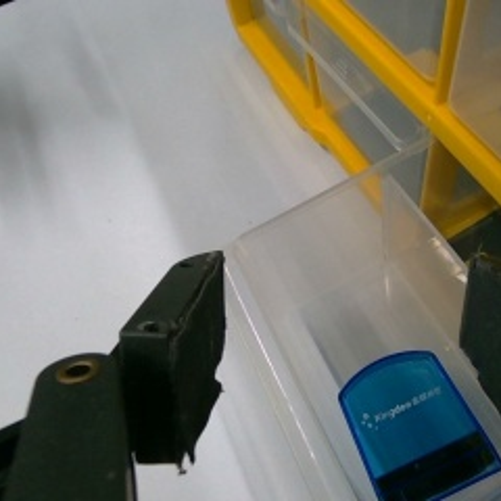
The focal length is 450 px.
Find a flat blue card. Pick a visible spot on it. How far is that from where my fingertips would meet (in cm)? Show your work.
Where the fingertips would meet: pixel (335, 285), depth ≈ 11.2 cm
Flat blue card: pixel (416, 422), depth ≈ 18.3 cm
Ahead = object depth - fingertip depth = 18.3 - 11.2 = 7.1 cm
Right of the fingertips ≈ 3.9 cm
Down from the fingertips ≈ 6.1 cm
Total distance = sqrt(ahead^2 + right^2 + down^2) = sqrt(7.1^2 + 3.9^2 + 6.1^2) = 10.1 cm
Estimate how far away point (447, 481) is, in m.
0.172
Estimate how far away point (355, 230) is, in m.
0.220
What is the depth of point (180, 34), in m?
0.420
